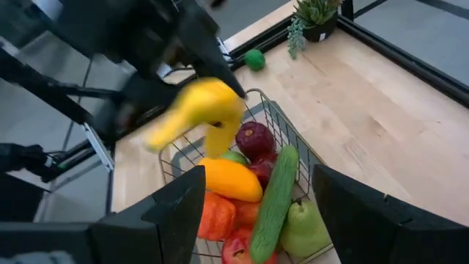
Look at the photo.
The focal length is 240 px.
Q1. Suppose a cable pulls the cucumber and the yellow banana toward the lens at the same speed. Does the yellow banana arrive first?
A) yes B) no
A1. A

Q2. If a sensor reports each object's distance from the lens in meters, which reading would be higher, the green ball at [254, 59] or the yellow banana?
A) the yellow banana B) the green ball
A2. B

